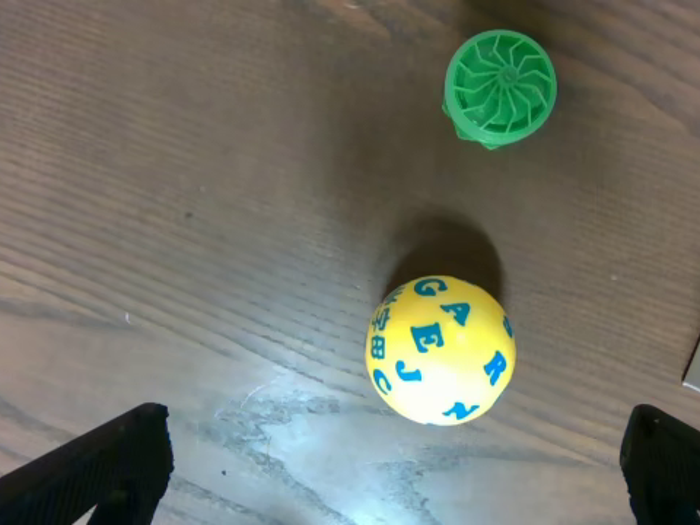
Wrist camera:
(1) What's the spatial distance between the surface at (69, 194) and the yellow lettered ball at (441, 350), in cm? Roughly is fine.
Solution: 20cm.
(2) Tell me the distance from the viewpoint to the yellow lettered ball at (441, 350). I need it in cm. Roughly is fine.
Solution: 18cm.
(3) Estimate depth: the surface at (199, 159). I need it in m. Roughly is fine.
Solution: 0.25m.
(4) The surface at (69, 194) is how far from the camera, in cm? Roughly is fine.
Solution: 25cm.
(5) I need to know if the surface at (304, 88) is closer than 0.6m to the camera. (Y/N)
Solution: Y.
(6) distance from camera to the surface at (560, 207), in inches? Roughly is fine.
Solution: 9in.
